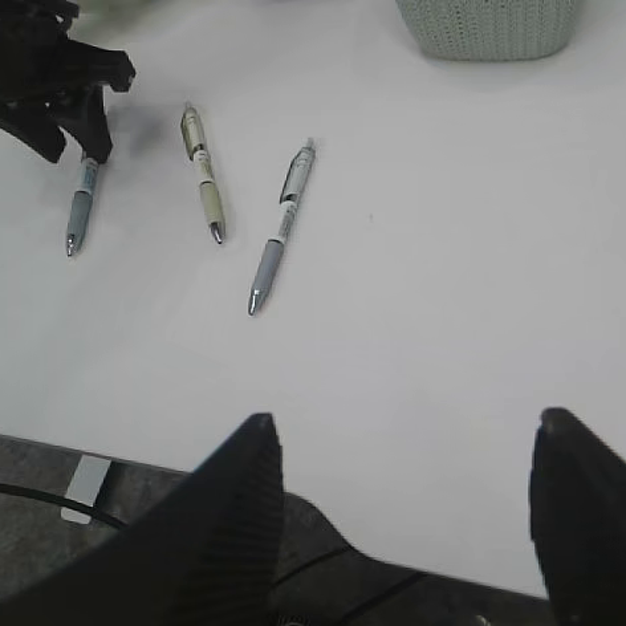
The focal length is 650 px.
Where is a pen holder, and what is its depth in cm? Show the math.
Position in the image: (454, 29)
Edge pixels: (410, 30), (572, 30)
Span in the image = 572 - 410 = 162 px
True span ≈ 12.0 cm
Distance = focal length · true span / span in the image = 650 · 12.0 / 162 = 48.1 cm
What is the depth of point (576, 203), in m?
0.434
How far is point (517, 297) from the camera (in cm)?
40.8
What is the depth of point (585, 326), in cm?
39.1
